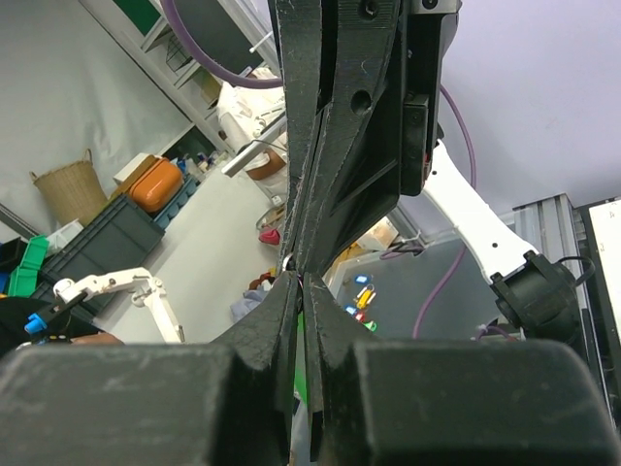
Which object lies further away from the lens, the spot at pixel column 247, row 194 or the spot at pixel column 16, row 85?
spot at pixel column 247, row 194
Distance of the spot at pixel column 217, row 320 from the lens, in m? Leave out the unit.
2.46
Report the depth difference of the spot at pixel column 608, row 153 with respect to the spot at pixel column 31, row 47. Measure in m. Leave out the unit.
-1.64
